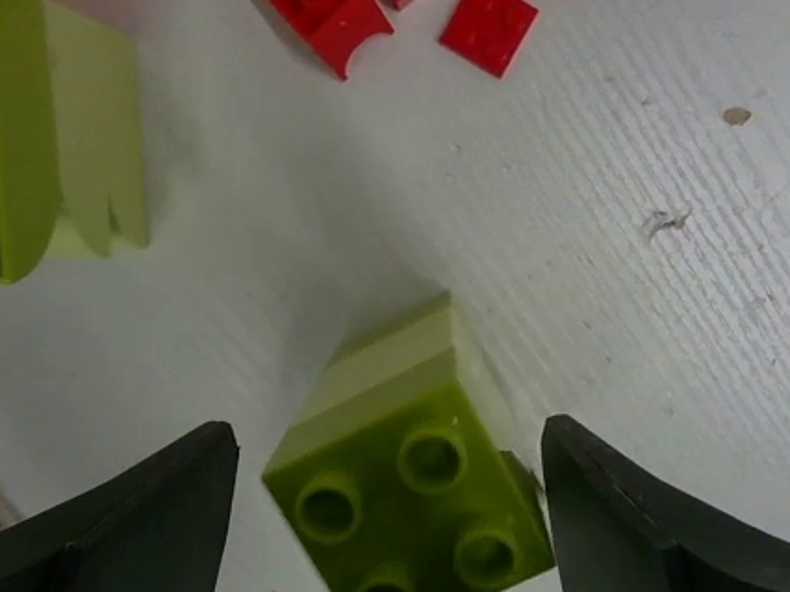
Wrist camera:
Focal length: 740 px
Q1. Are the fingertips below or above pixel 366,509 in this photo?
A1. In the photo, the fingertips are above pixel 366,509.

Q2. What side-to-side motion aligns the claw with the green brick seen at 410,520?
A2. I'd say 0.5 centimetres right.

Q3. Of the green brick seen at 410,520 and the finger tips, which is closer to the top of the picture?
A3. The finger tips are closer to the top edge than the green brick seen at 410,520.

